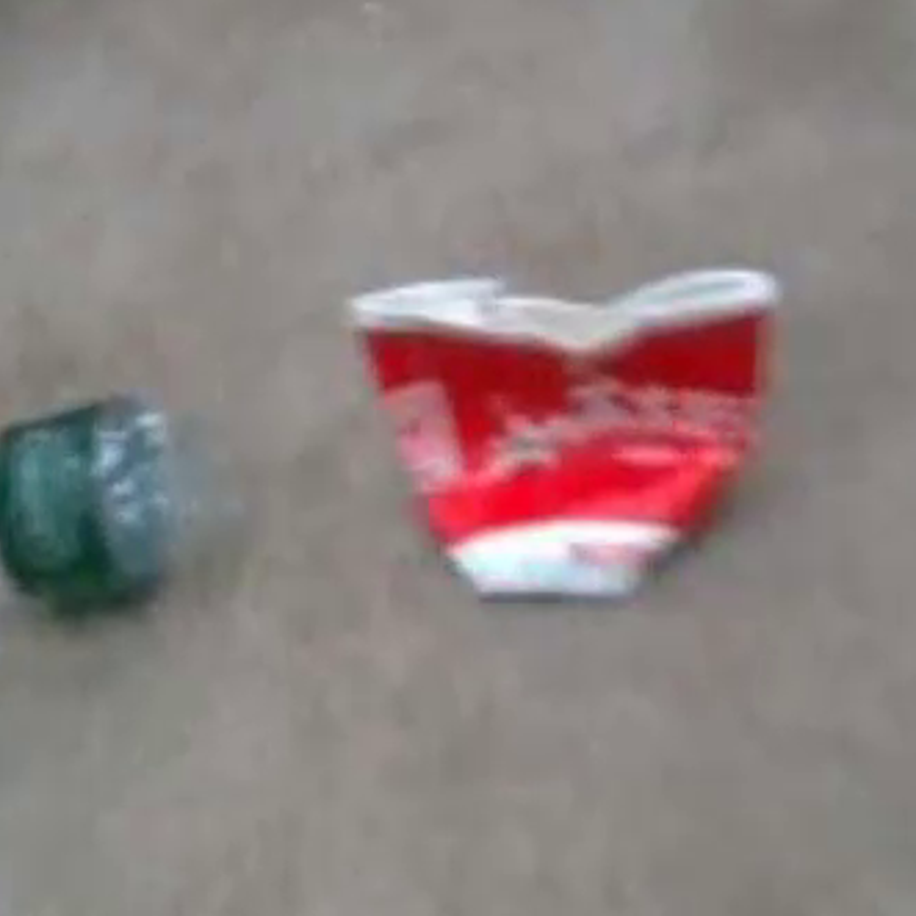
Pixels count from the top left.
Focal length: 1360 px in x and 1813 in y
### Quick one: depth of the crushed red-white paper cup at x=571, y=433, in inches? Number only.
20.9

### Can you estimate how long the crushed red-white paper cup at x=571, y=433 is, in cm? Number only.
14.5

